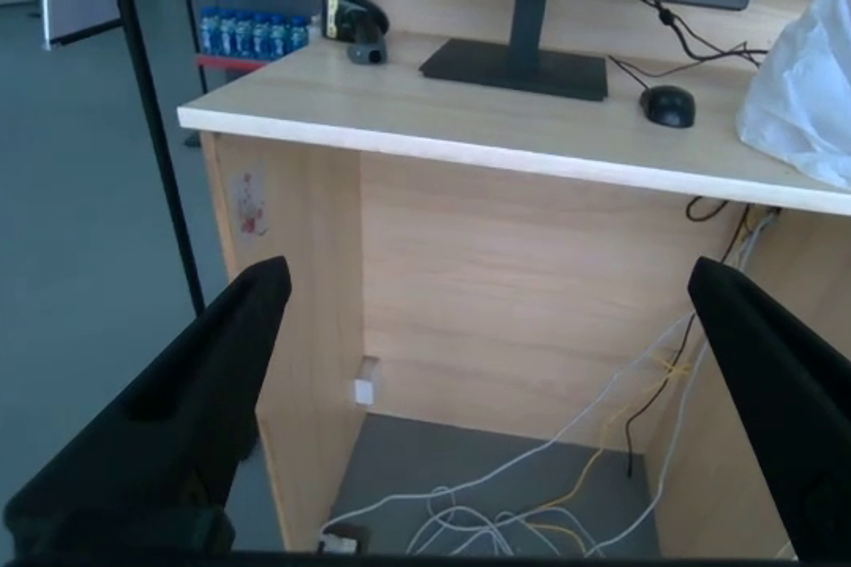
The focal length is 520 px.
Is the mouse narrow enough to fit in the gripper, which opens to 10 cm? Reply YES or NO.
YES
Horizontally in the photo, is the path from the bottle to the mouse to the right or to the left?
right
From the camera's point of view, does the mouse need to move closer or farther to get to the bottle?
farther
